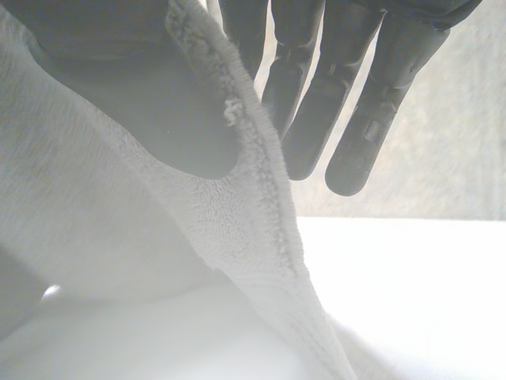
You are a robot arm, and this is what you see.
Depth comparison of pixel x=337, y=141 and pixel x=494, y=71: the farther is pixel x=337, y=141.
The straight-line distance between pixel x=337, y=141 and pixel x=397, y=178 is 13.7 cm.
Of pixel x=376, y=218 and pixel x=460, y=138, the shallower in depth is pixel x=460, y=138.
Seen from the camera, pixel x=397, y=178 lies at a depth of 55.5 cm.
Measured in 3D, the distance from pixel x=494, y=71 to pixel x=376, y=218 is 28.8 cm.
